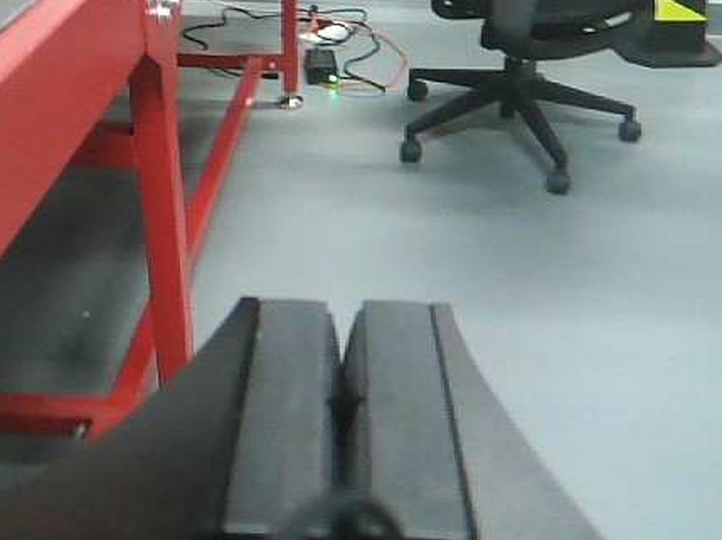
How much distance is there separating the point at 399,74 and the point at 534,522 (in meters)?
2.55

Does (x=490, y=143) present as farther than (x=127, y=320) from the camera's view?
Yes

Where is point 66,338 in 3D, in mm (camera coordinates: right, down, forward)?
(-519, 121, 1480)

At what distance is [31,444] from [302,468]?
1299 mm

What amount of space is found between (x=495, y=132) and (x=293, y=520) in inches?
87.49

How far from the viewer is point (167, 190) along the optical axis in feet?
3.10

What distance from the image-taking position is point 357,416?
0.311 ft

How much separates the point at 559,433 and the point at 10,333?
951 millimetres

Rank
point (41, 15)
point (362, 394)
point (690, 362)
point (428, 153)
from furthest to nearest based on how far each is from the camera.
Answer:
point (428, 153) > point (690, 362) > point (41, 15) > point (362, 394)

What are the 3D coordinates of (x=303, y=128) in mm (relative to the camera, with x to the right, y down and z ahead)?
(-156, -384, 2247)

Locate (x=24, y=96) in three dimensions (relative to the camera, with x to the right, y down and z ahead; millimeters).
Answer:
(-210, -108, 509)

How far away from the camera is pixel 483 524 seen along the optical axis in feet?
0.26

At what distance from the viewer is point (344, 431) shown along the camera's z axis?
96 millimetres

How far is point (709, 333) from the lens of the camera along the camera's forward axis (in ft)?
5.13

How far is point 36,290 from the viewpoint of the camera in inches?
63.17

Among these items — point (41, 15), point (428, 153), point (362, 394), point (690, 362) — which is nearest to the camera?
point (362, 394)

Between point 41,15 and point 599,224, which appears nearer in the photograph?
point 41,15

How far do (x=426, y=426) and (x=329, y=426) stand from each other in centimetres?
1.1

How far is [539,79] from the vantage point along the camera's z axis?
2.18 metres

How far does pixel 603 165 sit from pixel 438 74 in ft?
1.71

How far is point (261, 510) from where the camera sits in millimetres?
81

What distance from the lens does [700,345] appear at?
5.036 feet

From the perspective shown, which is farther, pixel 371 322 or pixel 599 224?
pixel 599 224
